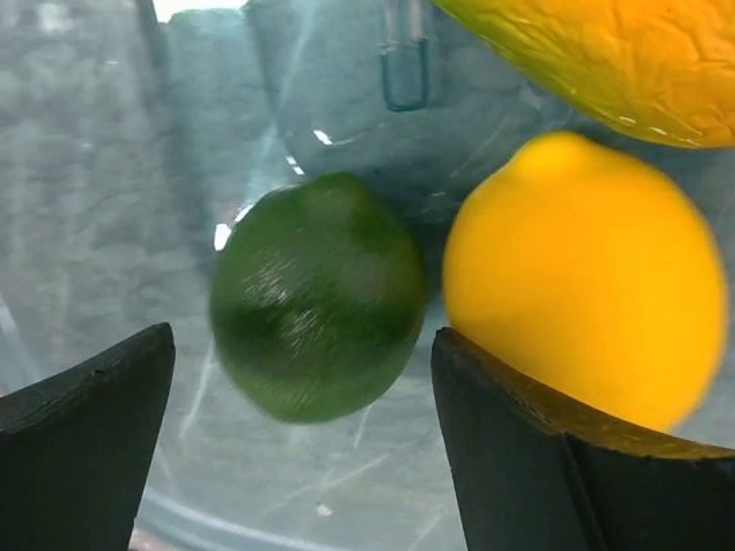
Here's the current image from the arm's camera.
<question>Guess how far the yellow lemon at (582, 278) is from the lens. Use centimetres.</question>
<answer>12.2 cm.</answer>
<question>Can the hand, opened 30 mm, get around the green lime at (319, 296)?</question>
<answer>No.</answer>
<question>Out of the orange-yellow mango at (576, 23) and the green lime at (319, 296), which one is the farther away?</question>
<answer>The green lime.</answer>
